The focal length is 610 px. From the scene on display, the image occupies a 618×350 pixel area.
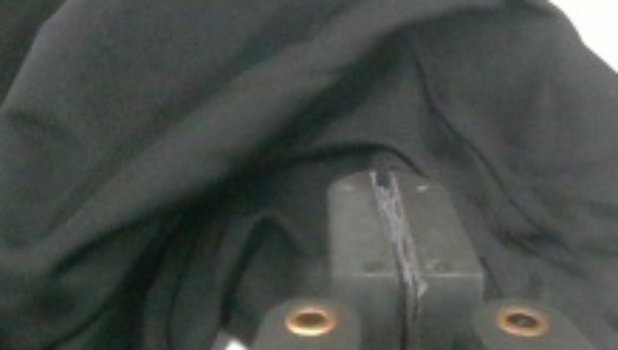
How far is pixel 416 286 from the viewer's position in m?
0.078

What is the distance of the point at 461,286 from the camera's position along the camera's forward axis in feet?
0.255

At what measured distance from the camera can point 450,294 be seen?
0.078 m

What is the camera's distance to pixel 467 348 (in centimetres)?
7.2
